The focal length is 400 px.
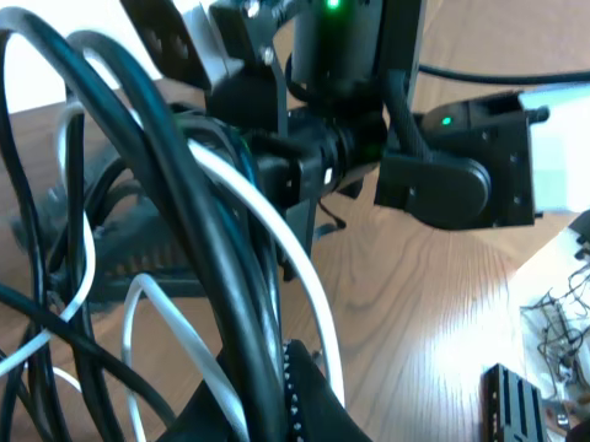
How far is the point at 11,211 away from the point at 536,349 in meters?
2.60

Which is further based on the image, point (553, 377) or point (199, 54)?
point (553, 377)

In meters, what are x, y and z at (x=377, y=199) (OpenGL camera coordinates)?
(0.046, 0.012, -0.228)

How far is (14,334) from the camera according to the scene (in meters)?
0.33

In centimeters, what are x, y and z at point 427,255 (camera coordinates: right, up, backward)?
(23.3, -6.2, -72.9)

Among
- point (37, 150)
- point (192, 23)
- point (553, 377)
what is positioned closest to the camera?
point (192, 23)

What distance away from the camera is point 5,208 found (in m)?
0.41

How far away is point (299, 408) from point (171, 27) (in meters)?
0.14

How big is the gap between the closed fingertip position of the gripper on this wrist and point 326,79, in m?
0.17

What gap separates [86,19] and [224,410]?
0.66 meters

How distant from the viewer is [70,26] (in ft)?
1.77

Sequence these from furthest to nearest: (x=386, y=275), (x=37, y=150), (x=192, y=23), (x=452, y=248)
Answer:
(x=452, y=248) > (x=386, y=275) > (x=37, y=150) > (x=192, y=23)

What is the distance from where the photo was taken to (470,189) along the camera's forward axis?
20.8 cm

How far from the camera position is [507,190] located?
212mm

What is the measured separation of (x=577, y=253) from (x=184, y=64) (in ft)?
11.93

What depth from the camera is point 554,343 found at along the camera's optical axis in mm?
2402

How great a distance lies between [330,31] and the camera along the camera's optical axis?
202mm

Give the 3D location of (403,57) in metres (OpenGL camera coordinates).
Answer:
(0.056, 0.085, -0.210)

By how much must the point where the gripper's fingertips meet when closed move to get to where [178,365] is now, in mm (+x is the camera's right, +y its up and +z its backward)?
(-103, -104, -277)

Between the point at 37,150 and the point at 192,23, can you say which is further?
the point at 37,150

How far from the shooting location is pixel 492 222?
0.22 metres

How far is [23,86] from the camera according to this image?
0.52 m

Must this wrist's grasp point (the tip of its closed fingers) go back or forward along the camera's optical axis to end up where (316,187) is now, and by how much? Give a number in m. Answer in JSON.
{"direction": "forward", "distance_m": 0.107}

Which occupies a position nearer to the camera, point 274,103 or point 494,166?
point 274,103

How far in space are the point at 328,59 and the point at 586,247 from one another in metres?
3.48

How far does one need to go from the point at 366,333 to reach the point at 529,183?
35.0 centimetres

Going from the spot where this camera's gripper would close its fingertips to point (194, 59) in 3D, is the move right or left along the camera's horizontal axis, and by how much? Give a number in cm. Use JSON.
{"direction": "left", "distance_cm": 3.2}
